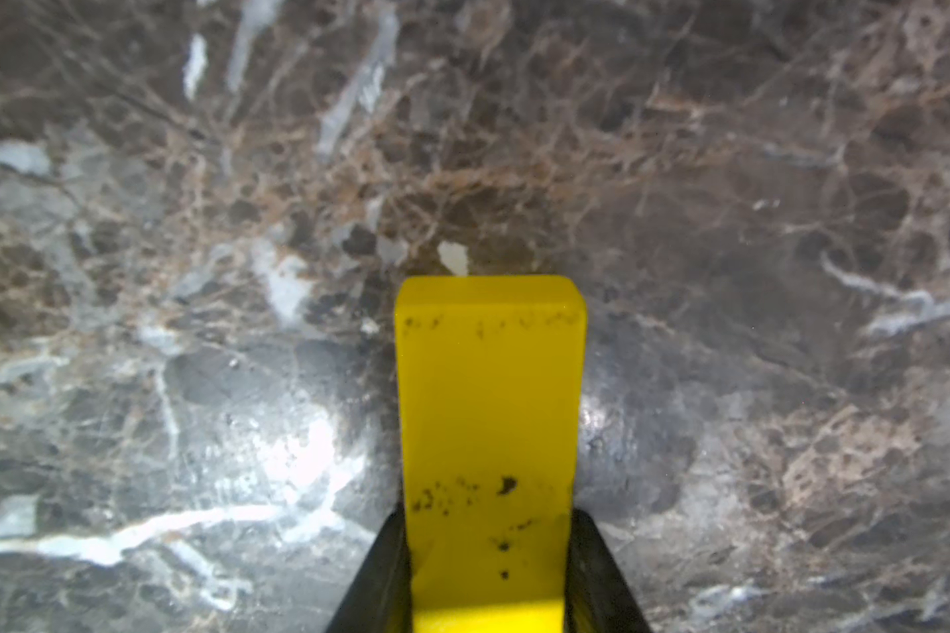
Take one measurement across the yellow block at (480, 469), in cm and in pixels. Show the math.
True size ≈ 2.8 cm
Edge pixels: (403, 469), (574, 469)
Size in pixels = 574 - 403 = 171 px
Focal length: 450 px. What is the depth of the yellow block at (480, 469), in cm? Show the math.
Distance from the camera = focal length * true size / size in pixels = 450 * 2.8 / 171 = 7.4 cm
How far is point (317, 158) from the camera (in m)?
0.075
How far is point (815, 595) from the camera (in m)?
0.111
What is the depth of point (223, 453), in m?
0.089
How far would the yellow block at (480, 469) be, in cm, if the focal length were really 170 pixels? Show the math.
Distance from the camera = focal length * true size / size in pixels = 170 * 2.8 / 171 = 2.8 cm
